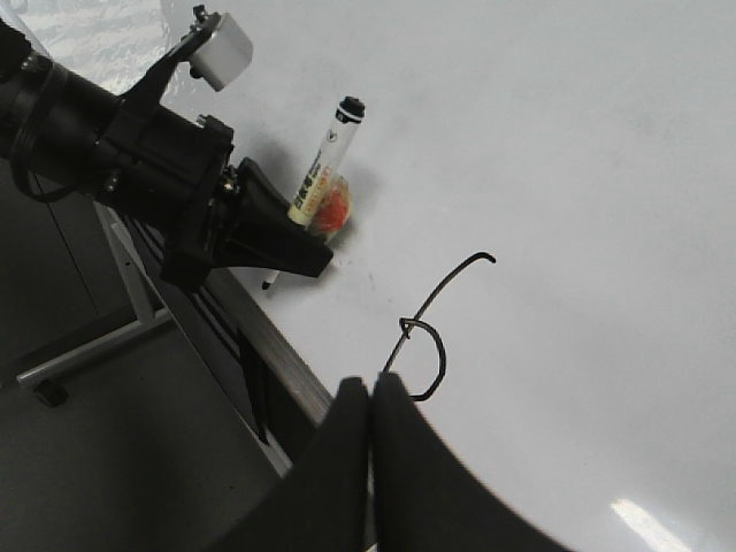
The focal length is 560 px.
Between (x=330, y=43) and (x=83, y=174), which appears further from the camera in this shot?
(x=330, y=43)

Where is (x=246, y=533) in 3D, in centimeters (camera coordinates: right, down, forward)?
(-1.4, 3.0, 6.3)

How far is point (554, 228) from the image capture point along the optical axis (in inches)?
11.86

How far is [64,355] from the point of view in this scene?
4.379 feet

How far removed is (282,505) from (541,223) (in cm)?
26.3

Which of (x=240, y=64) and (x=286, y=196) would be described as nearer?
(x=240, y=64)

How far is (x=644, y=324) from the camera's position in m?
0.269

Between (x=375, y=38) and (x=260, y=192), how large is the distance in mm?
153

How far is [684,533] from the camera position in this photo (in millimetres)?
247

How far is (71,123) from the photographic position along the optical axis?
0.279 meters

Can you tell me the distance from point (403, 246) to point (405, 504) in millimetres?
285

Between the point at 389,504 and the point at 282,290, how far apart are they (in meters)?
0.327

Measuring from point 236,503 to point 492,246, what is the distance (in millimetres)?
1065

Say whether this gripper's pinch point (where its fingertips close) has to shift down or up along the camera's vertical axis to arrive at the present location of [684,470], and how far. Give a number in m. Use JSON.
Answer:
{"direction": "down", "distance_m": 0.060}

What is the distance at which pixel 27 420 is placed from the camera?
129.2 cm

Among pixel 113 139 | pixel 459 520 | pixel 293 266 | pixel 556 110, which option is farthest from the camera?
pixel 293 266

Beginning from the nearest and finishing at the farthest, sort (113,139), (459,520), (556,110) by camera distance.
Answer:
(459,520), (113,139), (556,110)

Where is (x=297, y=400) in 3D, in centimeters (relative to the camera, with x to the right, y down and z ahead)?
(-4.8, 8.7, 35.7)

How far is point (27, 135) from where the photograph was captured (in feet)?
0.894

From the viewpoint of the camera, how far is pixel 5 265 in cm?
111.0

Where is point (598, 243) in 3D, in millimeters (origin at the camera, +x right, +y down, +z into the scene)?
(115, -11, 287)

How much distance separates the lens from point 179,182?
0.986 feet

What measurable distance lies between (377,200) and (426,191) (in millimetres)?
35

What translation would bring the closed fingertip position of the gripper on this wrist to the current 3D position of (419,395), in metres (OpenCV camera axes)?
(0.026, 0.044, 0.207)

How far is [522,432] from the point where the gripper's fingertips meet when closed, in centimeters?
19.8

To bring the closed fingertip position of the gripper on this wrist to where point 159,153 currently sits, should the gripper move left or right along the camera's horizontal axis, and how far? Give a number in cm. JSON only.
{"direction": "left", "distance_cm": 11.2}
